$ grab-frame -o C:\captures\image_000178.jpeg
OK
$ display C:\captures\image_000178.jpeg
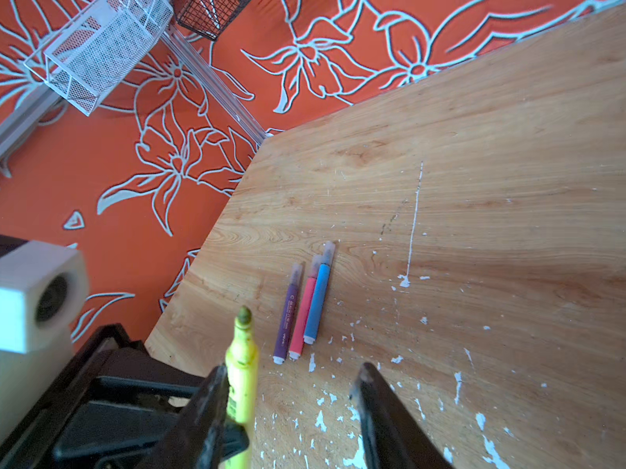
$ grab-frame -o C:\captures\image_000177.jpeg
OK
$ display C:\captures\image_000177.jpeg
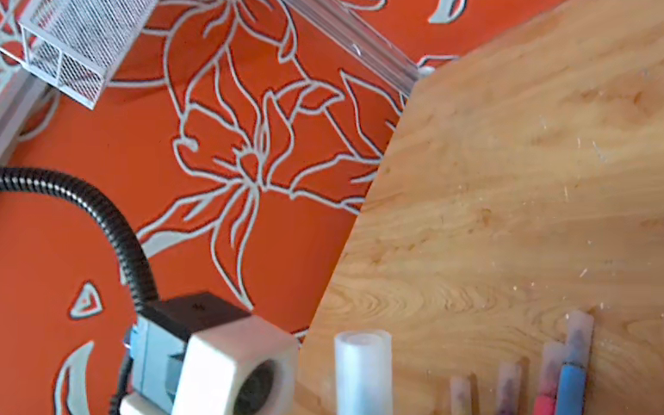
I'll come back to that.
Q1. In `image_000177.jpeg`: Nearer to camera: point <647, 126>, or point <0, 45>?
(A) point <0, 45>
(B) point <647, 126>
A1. B

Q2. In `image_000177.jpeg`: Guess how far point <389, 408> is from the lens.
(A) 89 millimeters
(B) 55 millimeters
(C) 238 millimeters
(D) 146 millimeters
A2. D

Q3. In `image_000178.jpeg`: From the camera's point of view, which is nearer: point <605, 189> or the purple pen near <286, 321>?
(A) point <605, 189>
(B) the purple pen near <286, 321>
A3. A

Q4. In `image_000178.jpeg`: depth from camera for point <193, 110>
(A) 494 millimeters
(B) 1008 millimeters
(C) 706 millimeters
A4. C

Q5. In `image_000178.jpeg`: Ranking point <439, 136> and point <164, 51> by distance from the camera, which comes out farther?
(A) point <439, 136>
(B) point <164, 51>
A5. B

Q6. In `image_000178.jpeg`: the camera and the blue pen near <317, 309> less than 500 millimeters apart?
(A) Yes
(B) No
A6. A

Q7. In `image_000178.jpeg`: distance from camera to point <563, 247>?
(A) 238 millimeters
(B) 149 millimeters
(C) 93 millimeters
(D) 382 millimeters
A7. A

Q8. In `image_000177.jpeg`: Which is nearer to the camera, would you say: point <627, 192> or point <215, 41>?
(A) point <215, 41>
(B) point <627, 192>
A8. B

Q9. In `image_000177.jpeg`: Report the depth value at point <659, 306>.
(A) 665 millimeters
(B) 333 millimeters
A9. B

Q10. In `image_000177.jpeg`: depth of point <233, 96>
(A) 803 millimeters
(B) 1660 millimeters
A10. A

